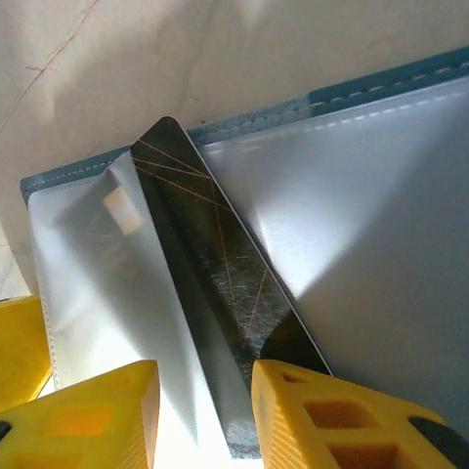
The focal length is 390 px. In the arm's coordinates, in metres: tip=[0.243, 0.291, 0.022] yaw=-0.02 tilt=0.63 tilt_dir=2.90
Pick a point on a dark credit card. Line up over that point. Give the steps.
Dark credit card: at (205, 264)
Where the gripper would land: (217, 370)
Error right in the picture ~ -0.003 m
Error up in the picture ~ 0.029 m
Picture right, in the arm's axes = (cos(yaw), sin(yaw)) = (cos(-0.02), sin(-0.02)) = (1.000, -0.020)
Picture up, in the arm's axes = (-sin(yaw), cos(yaw)) = (0.020, 1.000)
Move = error right * picture right + error up * picture up = -0.003 * (1.000, -0.020) + 0.029 * (0.020, 1.000) = (-0.002, 0.029) m
Target = tip + move = (0.243, 0.291) + (-0.002, 0.029) = (0.241, 0.320) m
Length of the move = sqrt((-0.002)**2 + 0.029**2) = 0.029 m
Already lined up (within 0.02 m)? 0.029 >= 0.02, so no
